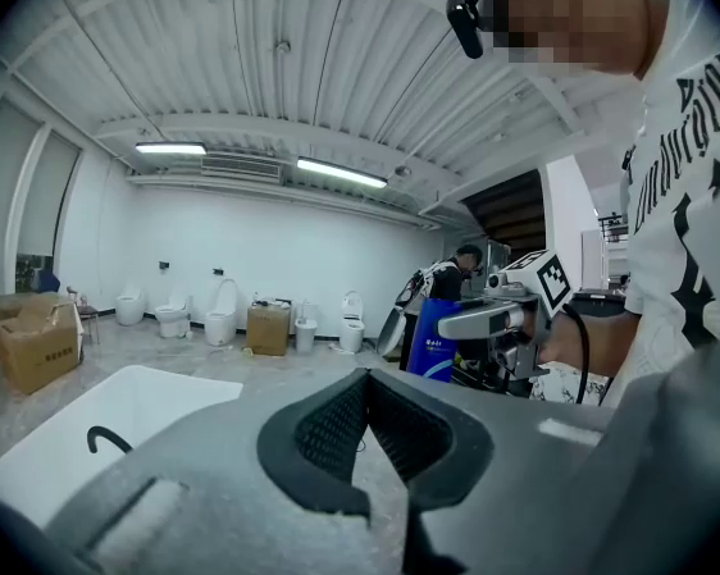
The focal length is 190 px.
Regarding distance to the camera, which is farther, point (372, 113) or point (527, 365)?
point (372, 113)

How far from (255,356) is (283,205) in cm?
266.5

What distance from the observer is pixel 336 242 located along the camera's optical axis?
12.017 feet

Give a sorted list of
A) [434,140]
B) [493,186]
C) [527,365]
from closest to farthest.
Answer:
[527,365]
[434,140]
[493,186]

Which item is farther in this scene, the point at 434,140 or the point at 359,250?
the point at 359,250

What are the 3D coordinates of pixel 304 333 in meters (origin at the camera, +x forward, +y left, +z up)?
(3.028, 0.896, -0.748)

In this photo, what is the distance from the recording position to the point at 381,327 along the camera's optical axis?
4.038 metres

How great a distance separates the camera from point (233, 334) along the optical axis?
294.1 centimetres

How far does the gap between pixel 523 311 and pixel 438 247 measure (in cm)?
463.5

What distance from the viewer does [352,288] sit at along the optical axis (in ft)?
12.491

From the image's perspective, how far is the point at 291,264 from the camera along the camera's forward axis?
3.444 meters

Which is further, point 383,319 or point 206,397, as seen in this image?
point 383,319

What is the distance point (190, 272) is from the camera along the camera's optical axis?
2887 mm

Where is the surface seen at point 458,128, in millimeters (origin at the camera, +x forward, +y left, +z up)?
(1545, -1035, 1673)

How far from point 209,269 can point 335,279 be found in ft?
7.730

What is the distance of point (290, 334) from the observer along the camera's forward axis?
3.449m

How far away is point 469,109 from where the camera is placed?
1.258m

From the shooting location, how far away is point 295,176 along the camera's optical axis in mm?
3110

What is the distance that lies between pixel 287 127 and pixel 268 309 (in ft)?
7.881

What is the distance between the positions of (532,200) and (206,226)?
17.562ft

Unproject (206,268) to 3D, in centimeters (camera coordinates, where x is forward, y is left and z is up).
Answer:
(298.6, 277.7, 32.3)

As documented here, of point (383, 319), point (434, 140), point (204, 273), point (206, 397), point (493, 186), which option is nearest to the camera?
point (206, 397)

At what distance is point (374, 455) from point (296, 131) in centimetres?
319.1
